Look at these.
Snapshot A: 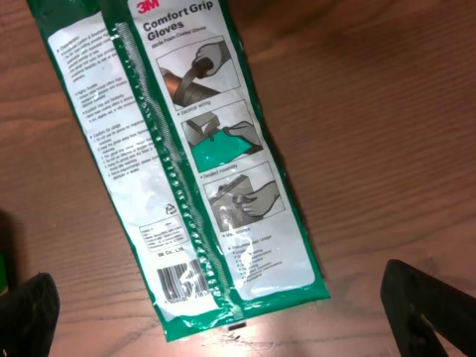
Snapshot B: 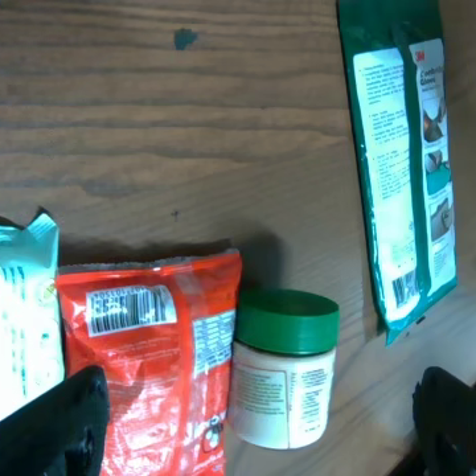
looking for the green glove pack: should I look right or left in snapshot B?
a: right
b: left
a
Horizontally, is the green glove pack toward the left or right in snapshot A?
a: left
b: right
a
